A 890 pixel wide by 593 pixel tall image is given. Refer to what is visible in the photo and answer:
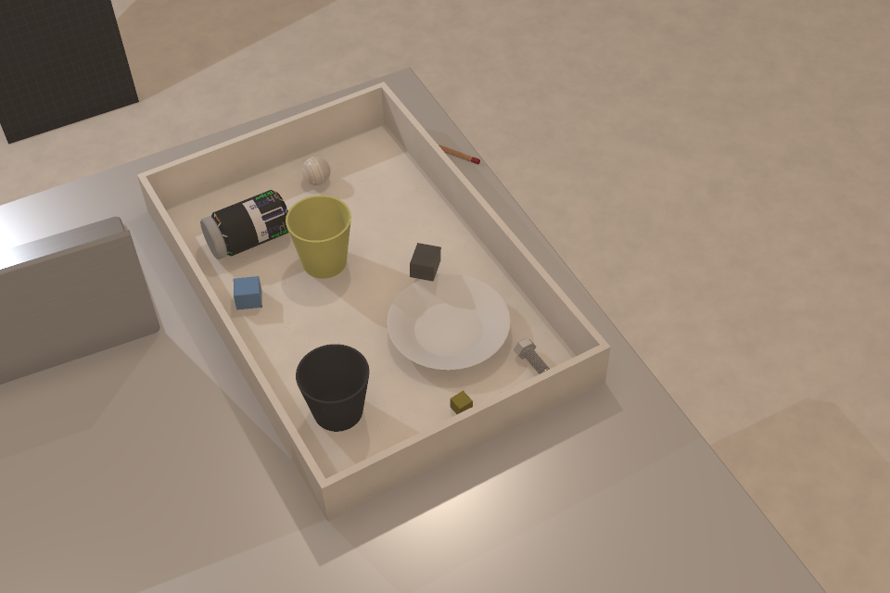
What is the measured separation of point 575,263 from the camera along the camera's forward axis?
2.55 metres

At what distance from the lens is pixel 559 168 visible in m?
2.75

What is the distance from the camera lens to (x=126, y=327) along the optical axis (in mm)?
1537

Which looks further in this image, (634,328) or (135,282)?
(634,328)

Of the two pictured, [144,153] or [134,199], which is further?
[144,153]

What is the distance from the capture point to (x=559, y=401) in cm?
148.1

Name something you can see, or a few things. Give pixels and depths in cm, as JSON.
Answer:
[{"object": "cup", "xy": [318, 226], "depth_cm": 164.3}, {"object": "ball", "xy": [316, 170], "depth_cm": 172.0}]

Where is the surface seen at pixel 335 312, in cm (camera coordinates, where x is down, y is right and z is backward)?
(2.2, -15.0, -159.0)

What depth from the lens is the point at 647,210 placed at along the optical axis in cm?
265.2

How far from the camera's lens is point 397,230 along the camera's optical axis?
1688mm

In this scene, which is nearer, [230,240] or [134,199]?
[230,240]

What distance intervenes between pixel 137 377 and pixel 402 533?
0.42 m

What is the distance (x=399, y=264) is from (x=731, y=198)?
4.160ft

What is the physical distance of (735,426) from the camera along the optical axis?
89.34 inches

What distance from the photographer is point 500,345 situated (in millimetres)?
1521

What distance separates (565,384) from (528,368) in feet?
0.26

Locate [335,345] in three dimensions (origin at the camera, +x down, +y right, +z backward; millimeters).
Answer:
(61, -137, -1451)

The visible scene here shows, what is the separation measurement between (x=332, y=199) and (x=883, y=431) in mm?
1256
